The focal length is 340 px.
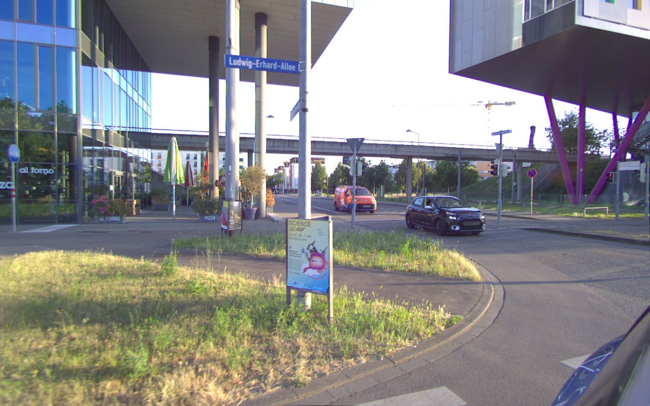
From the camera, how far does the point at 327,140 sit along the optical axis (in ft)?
129

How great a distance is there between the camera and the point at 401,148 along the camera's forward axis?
4212cm

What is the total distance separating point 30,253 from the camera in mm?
7545

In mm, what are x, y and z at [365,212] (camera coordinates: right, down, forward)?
(3194, 916, 23944)

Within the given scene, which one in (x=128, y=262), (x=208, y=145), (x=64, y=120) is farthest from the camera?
(x=208, y=145)

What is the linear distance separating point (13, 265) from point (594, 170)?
195ft

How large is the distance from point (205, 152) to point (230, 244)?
655 inches

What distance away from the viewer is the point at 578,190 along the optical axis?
4547 centimetres

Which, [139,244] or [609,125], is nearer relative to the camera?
[139,244]

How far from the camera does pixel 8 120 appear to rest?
13.6 meters

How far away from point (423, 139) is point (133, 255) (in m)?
40.1

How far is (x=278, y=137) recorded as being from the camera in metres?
37.9

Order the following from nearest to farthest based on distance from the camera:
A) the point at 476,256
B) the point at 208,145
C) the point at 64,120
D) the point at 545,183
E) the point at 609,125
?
the point at 476,256 → the point at 64,120 → the point at 208,145 → the point at 545,183 → the point at 609,125

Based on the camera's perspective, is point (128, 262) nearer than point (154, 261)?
Yes

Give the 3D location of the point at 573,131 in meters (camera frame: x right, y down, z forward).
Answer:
(44.35, -11.49, 58.93)

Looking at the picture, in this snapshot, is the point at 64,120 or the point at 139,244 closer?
the point at 139,244

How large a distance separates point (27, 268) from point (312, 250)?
5510 mm

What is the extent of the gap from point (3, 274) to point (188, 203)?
85.9 feet

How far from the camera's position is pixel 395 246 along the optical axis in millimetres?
9422

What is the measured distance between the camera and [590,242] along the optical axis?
10.1m

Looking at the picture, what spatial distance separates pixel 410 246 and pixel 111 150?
1681 cm

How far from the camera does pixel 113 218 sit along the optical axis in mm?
14672

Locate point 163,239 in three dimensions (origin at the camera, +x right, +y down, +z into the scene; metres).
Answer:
(-4.89, 1.20, 10.43)
